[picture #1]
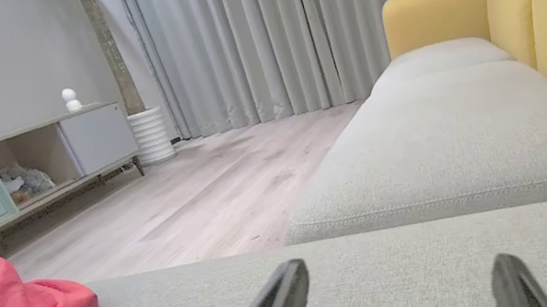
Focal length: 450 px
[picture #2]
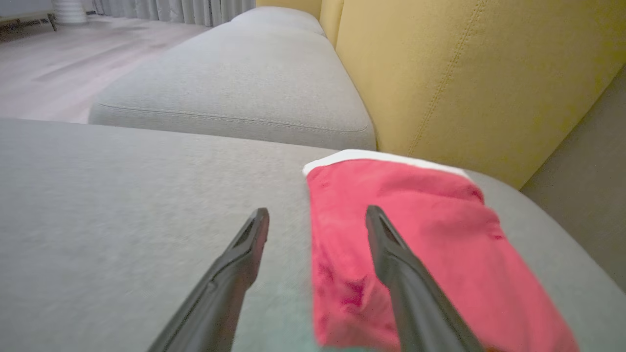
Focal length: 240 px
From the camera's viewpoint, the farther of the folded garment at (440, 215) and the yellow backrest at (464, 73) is the yellow backrest.
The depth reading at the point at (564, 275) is 0.7 ft.
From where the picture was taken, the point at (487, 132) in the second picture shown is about 1.3 ft away.
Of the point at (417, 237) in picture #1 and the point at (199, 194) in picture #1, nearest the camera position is the point at (417, 237) in picture #1.
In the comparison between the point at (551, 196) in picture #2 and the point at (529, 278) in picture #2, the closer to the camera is the point at (529, 278) in picture #2.
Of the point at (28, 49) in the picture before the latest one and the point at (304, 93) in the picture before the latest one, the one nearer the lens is the point at (28, 49) in the picture before the latest one.
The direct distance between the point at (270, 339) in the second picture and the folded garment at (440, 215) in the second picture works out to 0.4 ft.
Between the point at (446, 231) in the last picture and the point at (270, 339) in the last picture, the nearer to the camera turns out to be the point at (270, 339) in the last picture.
